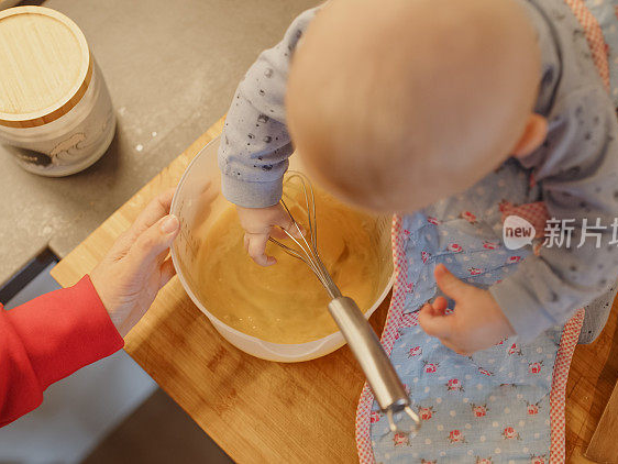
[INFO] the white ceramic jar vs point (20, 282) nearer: The white ceramic jar
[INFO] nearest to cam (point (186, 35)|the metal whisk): The metal whisk
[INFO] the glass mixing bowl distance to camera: 838 millimetres
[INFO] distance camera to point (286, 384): 786 millimetres
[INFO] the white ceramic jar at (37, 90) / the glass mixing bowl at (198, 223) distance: 205 millimetres
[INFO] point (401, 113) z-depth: 505 millimetres
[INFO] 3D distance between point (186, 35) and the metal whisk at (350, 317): 555 millimetres
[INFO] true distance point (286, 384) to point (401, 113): 368 millimetres
